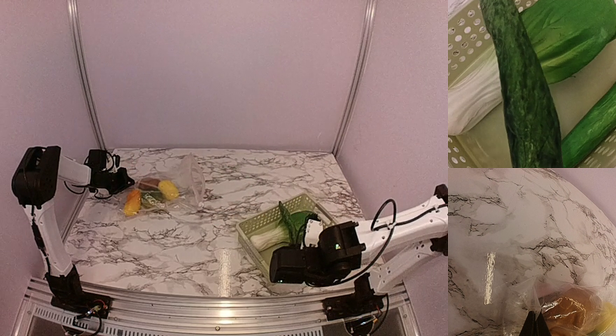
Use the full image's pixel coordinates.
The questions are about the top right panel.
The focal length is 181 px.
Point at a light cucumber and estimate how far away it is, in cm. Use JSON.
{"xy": [611, 112], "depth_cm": 17.0}
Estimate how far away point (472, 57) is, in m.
0.232
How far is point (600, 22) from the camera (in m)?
0.155
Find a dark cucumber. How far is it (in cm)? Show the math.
Position in the image: (522, 106)
Edges: (503, 104), (551, 96)
Size in the image = √((551 - 503)² + (104 - 96)²) = 49 px
True size ≈ 2.2 cm
Depth = focal length × true size / size in the image = 181 × 2.2 / 49 = 8.1 cm
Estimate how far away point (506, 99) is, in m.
0.082
